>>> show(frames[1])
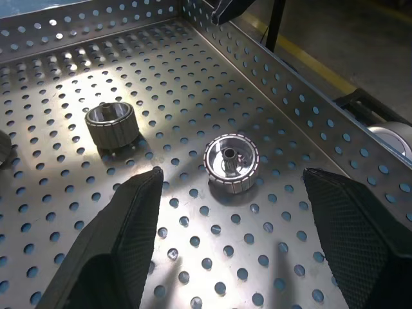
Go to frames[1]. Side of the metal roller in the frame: left.
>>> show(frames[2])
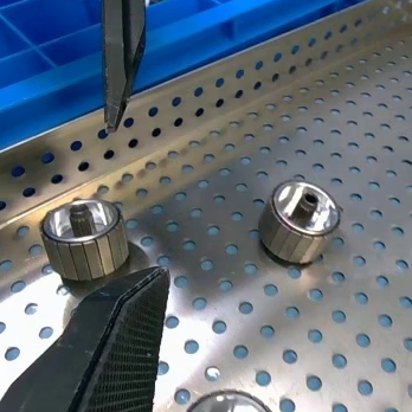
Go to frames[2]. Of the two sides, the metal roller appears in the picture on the left.
